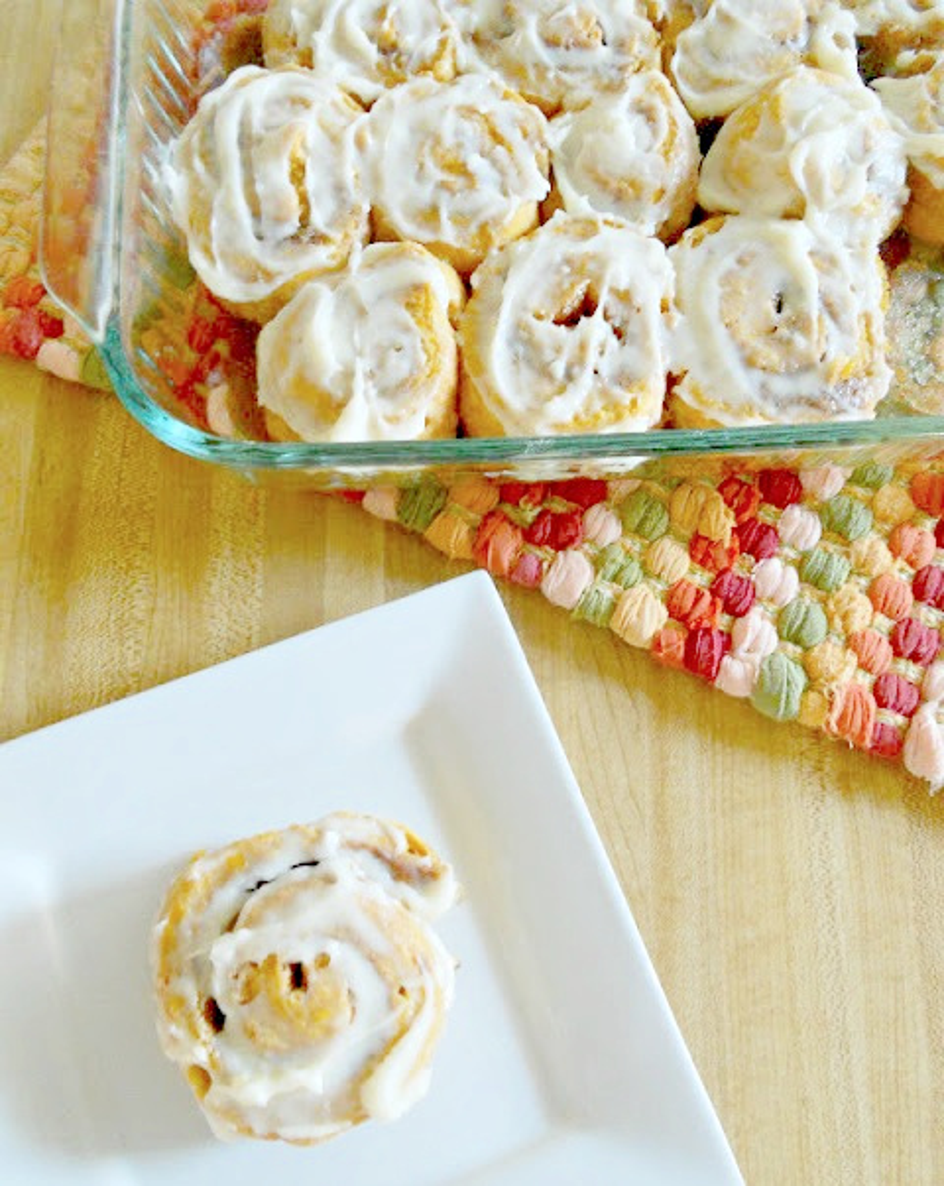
Distance (the frosted cinnamon roll at x=305, y=978, the green fabric knot at x=779, y=687) (millimeters) = 145
the frosted cinnamon roll at x=305, y=978 camera depth (millimeters) = 522
distance the spot at pixel x=419, y=372 to the spot at pixel x=168, y=296 (millimeters) = 75
